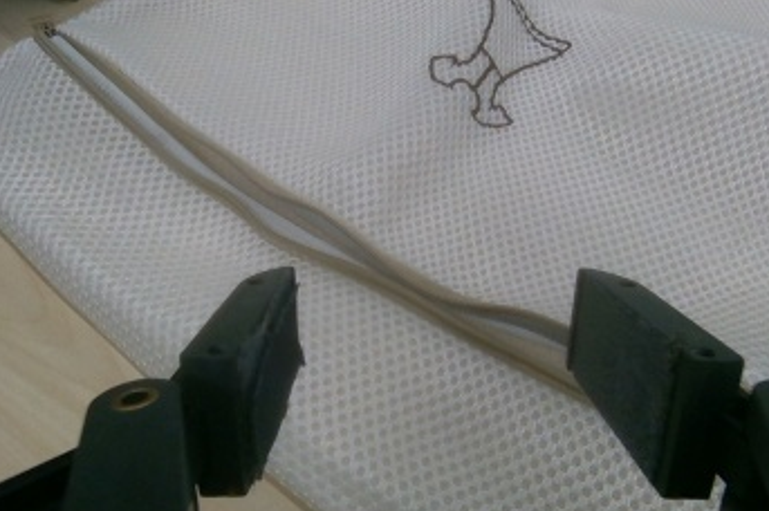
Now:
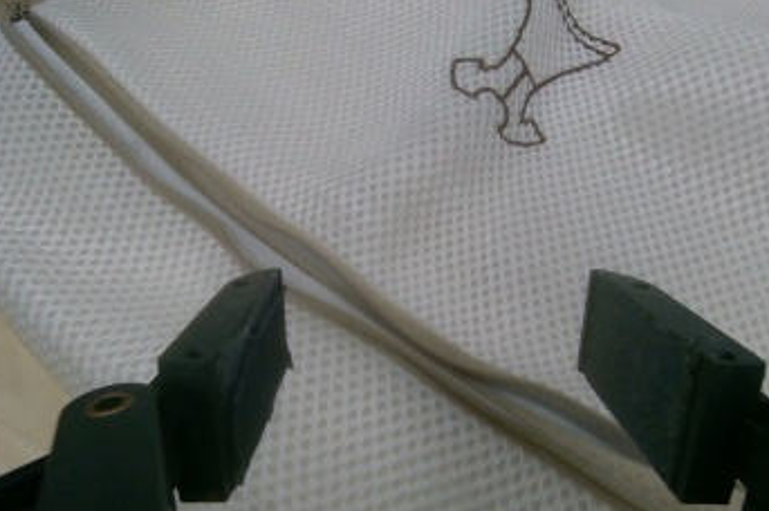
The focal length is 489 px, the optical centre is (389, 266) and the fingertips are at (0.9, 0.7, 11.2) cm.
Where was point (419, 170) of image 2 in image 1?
[408, 147]
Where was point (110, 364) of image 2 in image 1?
[155, 313]
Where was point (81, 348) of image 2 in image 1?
[129, 302]
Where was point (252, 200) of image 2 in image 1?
[265, 179]
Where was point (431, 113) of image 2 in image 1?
[415, 101]
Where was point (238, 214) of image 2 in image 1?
[254, 191]
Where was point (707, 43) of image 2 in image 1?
[641, 37]
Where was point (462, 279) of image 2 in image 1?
[449, 235]
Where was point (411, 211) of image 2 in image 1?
[403, 182]
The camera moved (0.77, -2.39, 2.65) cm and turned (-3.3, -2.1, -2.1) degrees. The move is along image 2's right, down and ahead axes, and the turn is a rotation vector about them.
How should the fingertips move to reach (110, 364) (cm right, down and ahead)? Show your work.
Match in image 1: (155, 313)
Lens distortion: small
With the camera's turn undone = (155, 313) rotated by (3.3, 2.1, 2.1) degrees = (176, 276)
Disparity in y = 276 - 364 = -88 px
Pixels from centre = 276 - 266 = 10 px
Depth = (focal length * move down - pixels from centre * move ahead) / disparity = (489 * (-2.39) - 10 * 2.65) / (-88) = (-1168.71 - 26.5) / (-88) = -1195.21 / (-88) = 13.6 cm
Right of the camera = (x - centre x) * depth / focal length = (110 - 389) * 13.6 / 489 = -7.8 cm
Down from the camera = (y - centre y) * depth / focal length = (364 - 266) * 13.6 / 489 = 2.7 cm
Offset = (right, down, depth) - fingertips = (-7.8, 2.7, 13.6) - (0.9, 0.7, 11.2) = (-8.7, 2.0, 2.4) cm
Between the fingers? no
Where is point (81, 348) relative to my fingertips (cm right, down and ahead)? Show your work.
Match in image 1: (129, 302)
Lens distortion: small
With the camera's turn undone = (129, 302) rotated by (3.3, 2.1, 2.1) degrees = (151, 264)
Disparity in y = 264 - 348 = -84 px
Pixels from centre = 264 - 266 = -2 px
Depth = (focal length * move down - pixels from centre * move ahead) / disparity = (489 * (-2.39) - (-2) * 2.65) / (-84) = (-1168.71 - (-5.3)) / (-84) = -1163.41 / (-84) = 13.9 cm
Right of the camera = (x - centre x) * depth / focal length = (81 - 389) * 13.9 / 489 = -8.8 cm
Down from the camera = (y - centre y) * depth / focal length = (348 - 266) * 13.9 / 489 = 2.3 cm
Offset = (right, down, depth) - fingertips = (-8.8, 2.3, 13.9) - (0.9, 0.7, 11.2) = (-9.7, 1.6, 2.7) cm
Between the fingers? no
